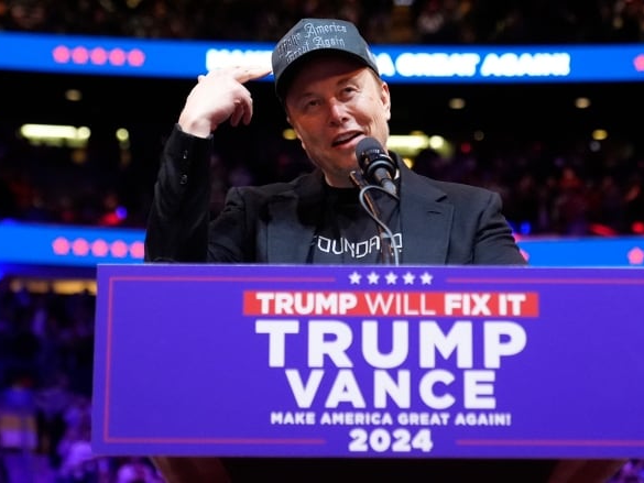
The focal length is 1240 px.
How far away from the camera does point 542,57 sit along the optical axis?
1537cm

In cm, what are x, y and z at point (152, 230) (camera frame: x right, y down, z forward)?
(-28, -2, 207)

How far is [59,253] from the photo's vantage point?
14.2 m

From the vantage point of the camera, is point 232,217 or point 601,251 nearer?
point 232,217

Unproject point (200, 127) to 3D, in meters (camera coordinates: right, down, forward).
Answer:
(-0.21, -0.20, 2.12)

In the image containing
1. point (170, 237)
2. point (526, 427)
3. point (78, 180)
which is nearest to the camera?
point (526, 427)

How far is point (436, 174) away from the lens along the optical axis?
14.8 m

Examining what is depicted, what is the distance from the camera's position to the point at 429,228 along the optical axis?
2179 millimetres

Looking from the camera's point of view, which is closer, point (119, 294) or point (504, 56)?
point (119, 294)

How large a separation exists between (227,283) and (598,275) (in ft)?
1.67

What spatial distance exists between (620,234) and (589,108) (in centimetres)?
497

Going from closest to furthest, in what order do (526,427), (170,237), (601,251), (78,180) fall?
1. (526,427)
2. (170,237)
3. (601,251)
4. (78,180)

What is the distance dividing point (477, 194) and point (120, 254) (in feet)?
39.1

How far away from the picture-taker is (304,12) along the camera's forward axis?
52.5 feet

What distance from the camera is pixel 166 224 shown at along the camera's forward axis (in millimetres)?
2044

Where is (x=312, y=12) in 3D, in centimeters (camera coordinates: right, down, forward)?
(-13, -291, 1575)

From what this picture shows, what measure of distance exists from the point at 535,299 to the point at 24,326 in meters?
11.1

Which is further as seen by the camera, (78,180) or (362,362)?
(78,180)

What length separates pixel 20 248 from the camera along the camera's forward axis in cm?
1423

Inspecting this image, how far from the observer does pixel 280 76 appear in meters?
2.26

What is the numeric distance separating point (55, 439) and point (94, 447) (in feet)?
27.7

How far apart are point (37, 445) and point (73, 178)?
894 cm

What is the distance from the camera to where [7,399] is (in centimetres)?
1031
